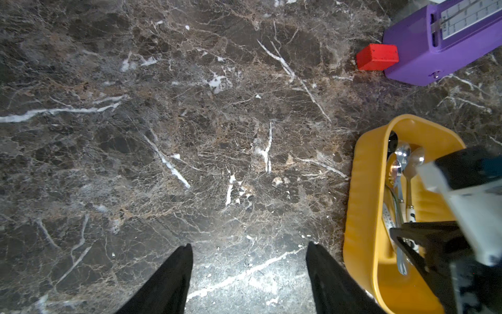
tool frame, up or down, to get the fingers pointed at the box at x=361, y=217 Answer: Down
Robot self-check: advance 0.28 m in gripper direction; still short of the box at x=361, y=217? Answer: No
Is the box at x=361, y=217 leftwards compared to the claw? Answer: No
